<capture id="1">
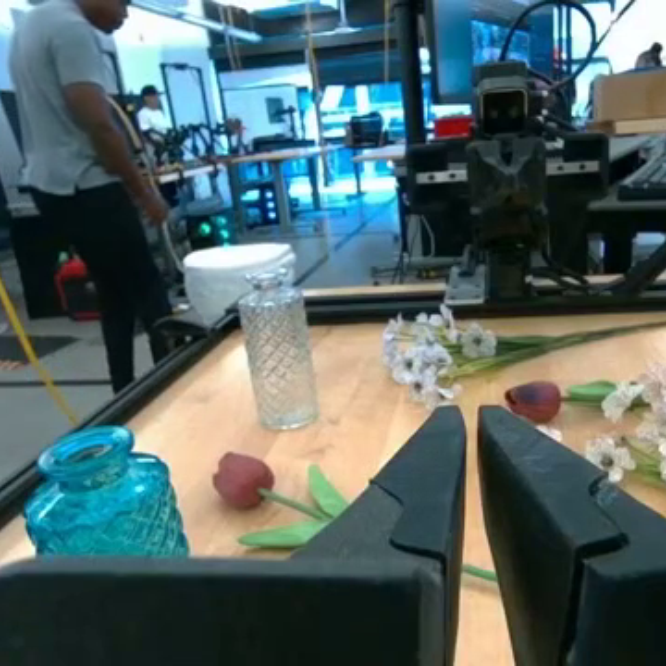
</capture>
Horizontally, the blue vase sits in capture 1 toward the left.
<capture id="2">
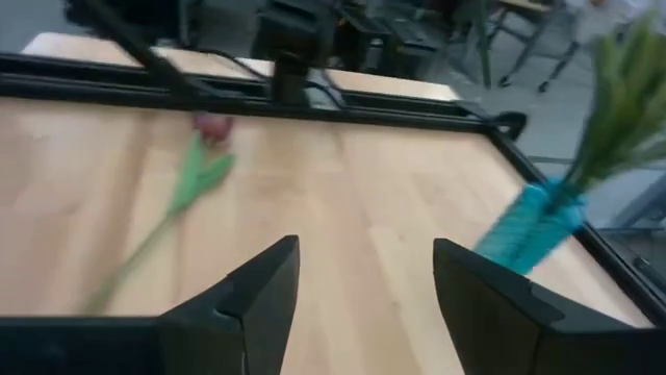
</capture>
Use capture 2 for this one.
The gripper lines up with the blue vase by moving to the right.
